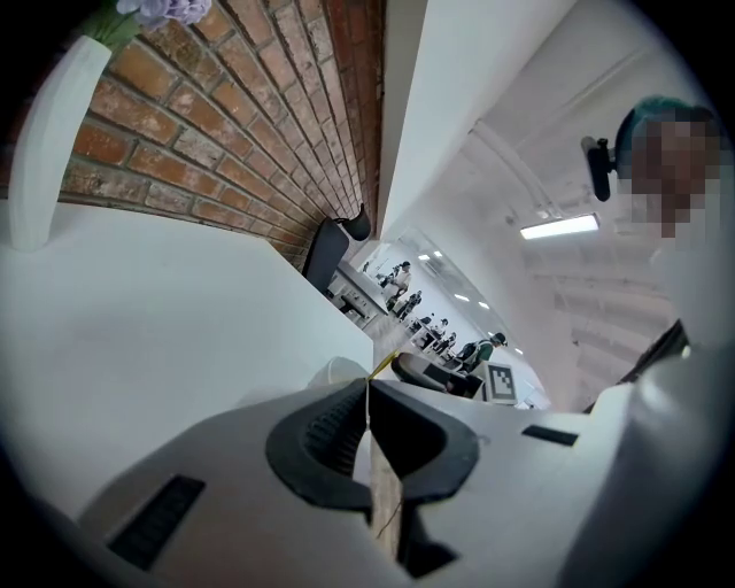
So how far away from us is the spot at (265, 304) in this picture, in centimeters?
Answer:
37.2 centimeters.
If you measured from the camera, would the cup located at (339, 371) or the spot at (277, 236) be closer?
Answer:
The cup located at (339, 371).
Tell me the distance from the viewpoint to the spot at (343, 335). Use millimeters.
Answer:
556 millimeters.
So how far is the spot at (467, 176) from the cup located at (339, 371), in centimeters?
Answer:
339.4 centimeters.
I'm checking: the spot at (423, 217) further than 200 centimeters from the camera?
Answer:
Yes.
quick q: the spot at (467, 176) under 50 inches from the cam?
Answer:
No.
